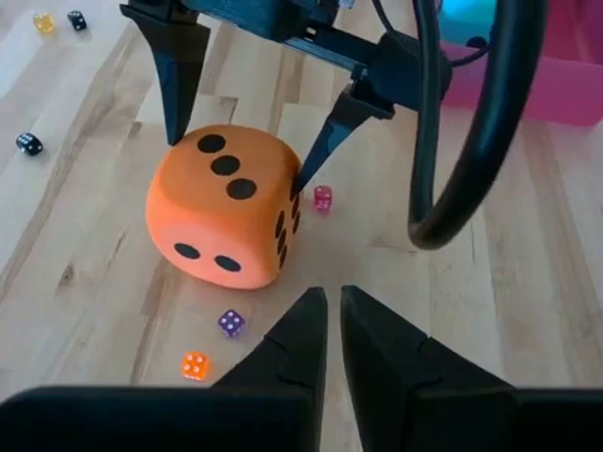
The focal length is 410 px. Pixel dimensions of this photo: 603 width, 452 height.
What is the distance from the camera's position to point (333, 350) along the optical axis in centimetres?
26.7

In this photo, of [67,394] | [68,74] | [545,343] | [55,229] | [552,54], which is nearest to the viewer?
[67,394]

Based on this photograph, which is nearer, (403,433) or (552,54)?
(403,433)

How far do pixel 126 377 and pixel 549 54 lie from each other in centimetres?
50.7

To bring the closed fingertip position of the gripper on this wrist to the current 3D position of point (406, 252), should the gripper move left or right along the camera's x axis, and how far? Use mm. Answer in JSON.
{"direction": "right", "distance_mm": 70}

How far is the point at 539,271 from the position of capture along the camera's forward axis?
303 mm

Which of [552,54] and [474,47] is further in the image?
[552,54]

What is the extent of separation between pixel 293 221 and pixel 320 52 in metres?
0.11

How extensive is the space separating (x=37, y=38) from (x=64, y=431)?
0.52 meters

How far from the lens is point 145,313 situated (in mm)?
276

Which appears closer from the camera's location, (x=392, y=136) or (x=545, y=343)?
(x=545, y=343)

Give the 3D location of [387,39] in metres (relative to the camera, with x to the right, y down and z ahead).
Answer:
(0.040, -0.088, 0.191)

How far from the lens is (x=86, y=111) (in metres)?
0.37

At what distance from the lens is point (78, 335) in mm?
267

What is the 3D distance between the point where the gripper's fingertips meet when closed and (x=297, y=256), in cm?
19.4

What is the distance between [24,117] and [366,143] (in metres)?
0.31

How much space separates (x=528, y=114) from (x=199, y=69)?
0.30 m

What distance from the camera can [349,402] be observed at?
0.25m

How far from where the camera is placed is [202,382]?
0.832ft

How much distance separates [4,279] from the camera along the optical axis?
0.28 metres

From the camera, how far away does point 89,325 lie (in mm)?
270

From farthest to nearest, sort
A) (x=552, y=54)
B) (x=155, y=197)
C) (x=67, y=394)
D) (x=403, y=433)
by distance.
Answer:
(x=552, y=54) → (x=155, y=197) → (x=403, y=433) → (x=67, y=394)

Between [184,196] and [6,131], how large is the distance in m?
0.24

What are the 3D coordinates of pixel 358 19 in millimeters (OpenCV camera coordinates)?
(64, -233, 460)

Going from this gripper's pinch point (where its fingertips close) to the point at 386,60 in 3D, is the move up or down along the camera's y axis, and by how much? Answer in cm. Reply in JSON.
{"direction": "up", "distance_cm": 9.8}

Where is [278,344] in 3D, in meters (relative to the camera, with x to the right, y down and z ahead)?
(-0.004, 0.021, 0.070)

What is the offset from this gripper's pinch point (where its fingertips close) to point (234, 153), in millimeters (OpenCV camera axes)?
(-50, -64, 139)
